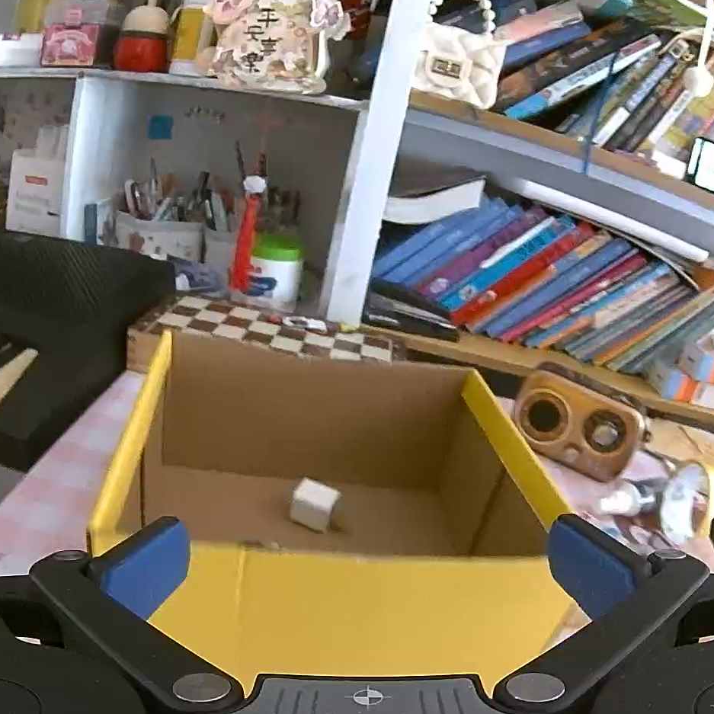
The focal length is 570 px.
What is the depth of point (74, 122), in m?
0.642
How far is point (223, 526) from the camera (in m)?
0.393
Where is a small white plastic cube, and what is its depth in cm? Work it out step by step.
Location: (314, 504)
Endpoints: (305, 527), (320, 482)
Apparent span = sqrt((320 - 305)^2 + (527 - 482)^2) = 47 px
True span ≈ 3.5 cm
Distance from the camera = focal length * true span / apparent span = 570 * 3.5 / 47 = 42.4 cm
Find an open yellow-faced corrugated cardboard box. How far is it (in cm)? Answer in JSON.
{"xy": [510, 445], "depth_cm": 36.7}
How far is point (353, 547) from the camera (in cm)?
40.3
